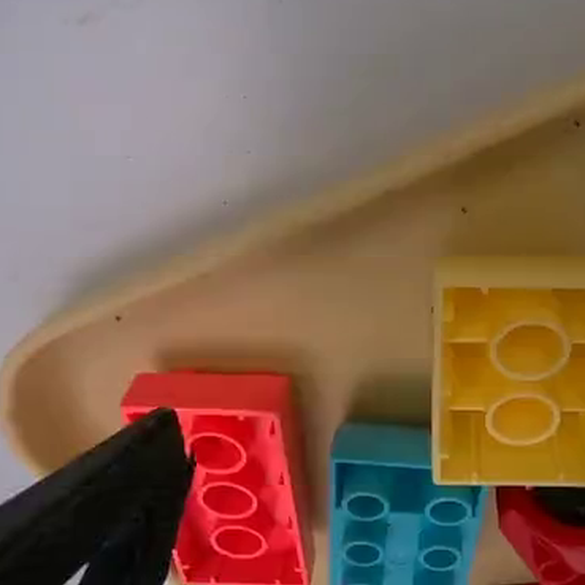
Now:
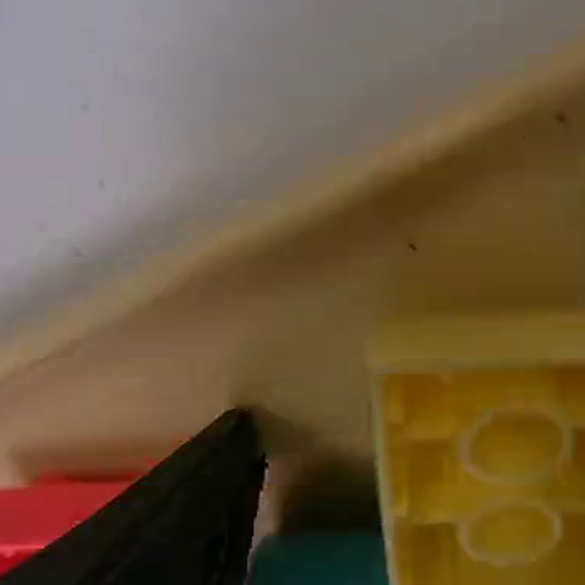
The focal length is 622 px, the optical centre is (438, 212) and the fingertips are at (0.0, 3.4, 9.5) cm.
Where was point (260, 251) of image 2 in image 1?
[354, 206]
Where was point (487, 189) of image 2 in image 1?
[521, 172]
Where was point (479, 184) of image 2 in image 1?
[516, 168]
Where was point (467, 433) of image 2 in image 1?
[497, 338]
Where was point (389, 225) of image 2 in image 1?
[448, 195]
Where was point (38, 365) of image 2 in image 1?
[188, 282]
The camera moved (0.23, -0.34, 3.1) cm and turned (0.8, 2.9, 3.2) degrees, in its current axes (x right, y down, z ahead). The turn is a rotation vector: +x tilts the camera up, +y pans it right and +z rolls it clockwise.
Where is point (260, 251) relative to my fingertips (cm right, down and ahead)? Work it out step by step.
In image 1: (354, 206)
Lens distortion: small
With the camera's turn undone = (354, 206) rotated by (-0.8, -2.9, -3.2) degrees = (322, 220)
Parallax in x = 322 - 260 = 62 px
Pixels from centre = 322 - 438 = -116 px
Depth = (focal length * move right - pixels from centre * move ahead) / parallax = (622 * 0.23 - (-116) * 3.1) / 62 = (143.06 - (-359.6)) / 62 = 502.66 / 62 = 8.1 cm
Right of the camera = (x - centre x) * depth / focal length = (260 - 438) * 8.1 / 622 = -2.3 cm
Down from the camera = (y - centre y) * depth / focal length = (251 - 212) * 8.1 / 622 = 0.5 cm
From the fingertips = (right, down, depth) - fingertips = (-2.3, 0.5, 8.1) - (0.0, 3.4, 9.5) = (-2.3, -2.9, -1.4) cm
Between the fingers? no
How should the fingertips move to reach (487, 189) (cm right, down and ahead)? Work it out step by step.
In image 1: (521, 172)
Lens distortion: small
With the camera's turn undone = (521, 172) rotated by (-0.8, -2.9, -3.2) degrees = (487, 177)
Parallax in y = 177 - 189 = -12 px
Pixels from centre = 177 - 212 = -35 px
Depth = (focal length * move down - pixels from centre * move ahead) / parallax = (622 * (-0.34) - (-35) * 3.1) / (-12) = (-211.48 - (-108.5)) / (-12) = -102.98 / (-12) = 8.6 cm
Right of the camera = (x - centre x) * depth / focal length = (487 - 438) * 8.6 / 622 = 0.7 cm
Down from the camera = (y - centre y) * depth / focal length = (189 - 212) * 8.6 / 622 = -0.3 cm
From the fingertips = (right, down, depth) - fingertips = (0.7, -0.3, 8.6) - (0.0, 3.4, 9.5) = (0.7, -3.7, -0.9) cm
Between the fingers? no
